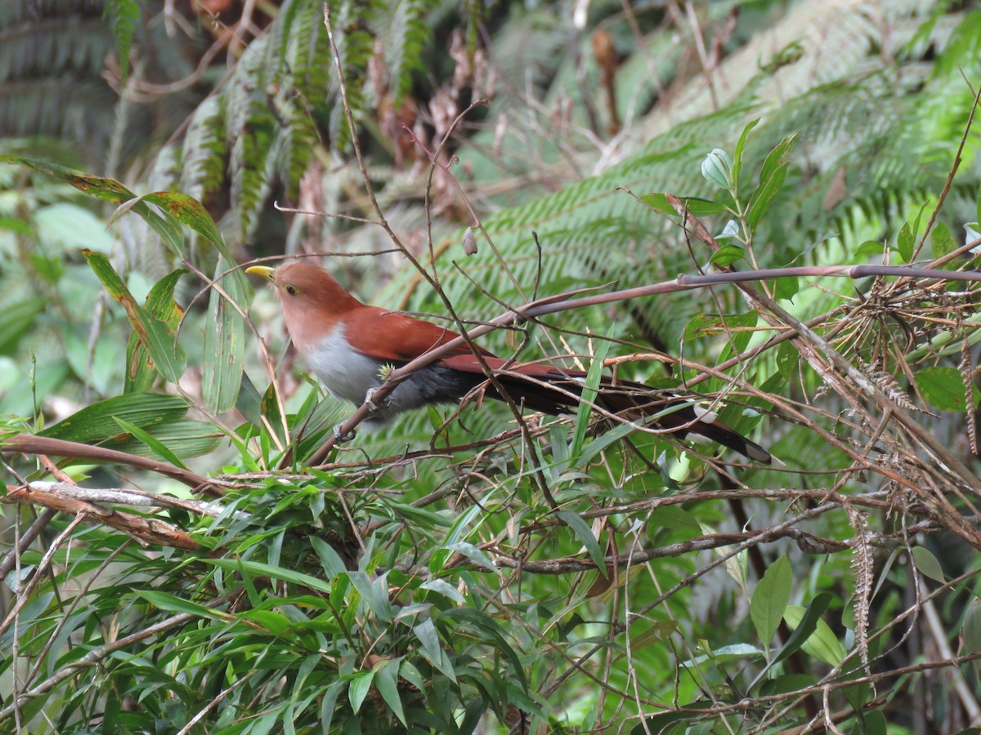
**Please determine how far apart the squirrel cuckoo located at column 450, row 379 and the green leaf located at column 225, row 342 are.
A. 13.6 cm
B. 21.1 cm
C. 50.4 cm
D. 32.6 cm**
B.

**Okay, and how long is the squirrel cuckoo located at column 450, row 379?
A. 45.6 cm
B. 24.4 cm**
A.

**How much distance separates the camera from the green leaf located at column 225, row 342?
A. 97.7 cm
B. 60.7 cm**
A.

